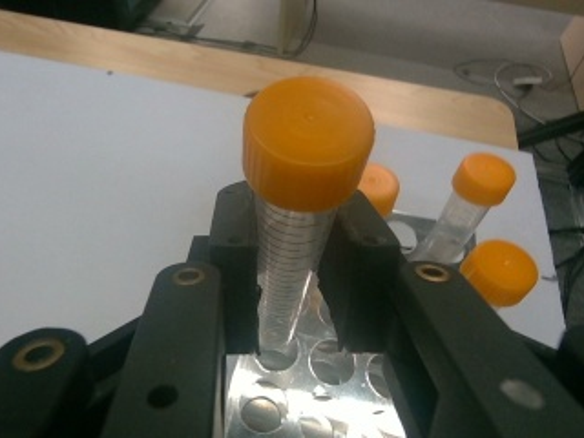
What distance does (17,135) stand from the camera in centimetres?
31.7

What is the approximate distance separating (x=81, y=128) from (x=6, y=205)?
0.092 metres

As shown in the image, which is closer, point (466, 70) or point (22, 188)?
point (22, 188)

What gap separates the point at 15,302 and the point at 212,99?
234 mm

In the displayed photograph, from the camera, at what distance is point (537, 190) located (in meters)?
0.335

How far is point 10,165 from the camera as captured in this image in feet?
0.980

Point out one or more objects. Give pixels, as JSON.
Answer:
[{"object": "orange-capped tube", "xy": [292, 239]}, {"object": "metal rack", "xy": [302, 402]}]

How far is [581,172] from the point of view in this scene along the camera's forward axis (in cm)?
129.2

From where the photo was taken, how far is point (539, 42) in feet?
6.065

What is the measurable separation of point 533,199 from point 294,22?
1491mm

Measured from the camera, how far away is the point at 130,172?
0.307 metres

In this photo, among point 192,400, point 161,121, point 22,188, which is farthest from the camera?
point 161,121

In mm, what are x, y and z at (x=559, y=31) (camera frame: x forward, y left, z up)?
(1922, -1219, 859)

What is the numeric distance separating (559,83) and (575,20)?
0.354 metres

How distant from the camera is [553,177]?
1349mm

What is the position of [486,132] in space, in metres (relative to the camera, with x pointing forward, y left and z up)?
(0.404, -0.189, 0.085)

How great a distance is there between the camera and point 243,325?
0.265 ft

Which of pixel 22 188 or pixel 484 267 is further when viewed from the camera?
pixel 22 188
